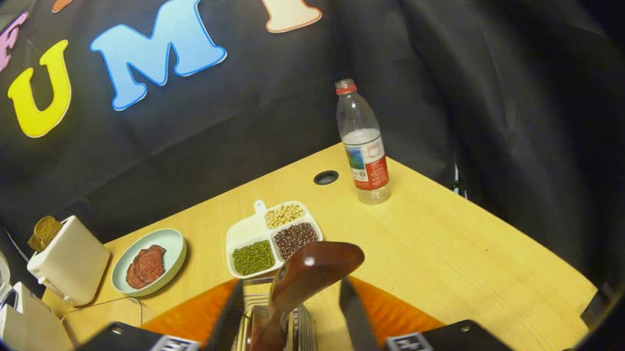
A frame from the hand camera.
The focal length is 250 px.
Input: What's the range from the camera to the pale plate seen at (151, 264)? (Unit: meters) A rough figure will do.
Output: The pale plate seen at (151, 264) sits about 0.37 meters away.
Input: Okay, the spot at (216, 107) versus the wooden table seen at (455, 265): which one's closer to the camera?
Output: The wooden table seen at (455, 265) sits closer.
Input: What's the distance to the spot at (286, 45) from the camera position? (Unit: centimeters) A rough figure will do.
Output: That's 57 centimeters.
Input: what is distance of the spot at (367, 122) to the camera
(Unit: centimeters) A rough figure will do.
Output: Roughly 34 centimeters from the viewpoint.
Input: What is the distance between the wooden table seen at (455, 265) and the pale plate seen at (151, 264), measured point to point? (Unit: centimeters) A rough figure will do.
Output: approx 51 centimeters
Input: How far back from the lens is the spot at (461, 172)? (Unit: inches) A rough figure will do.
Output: Its depth is about 26 inches.
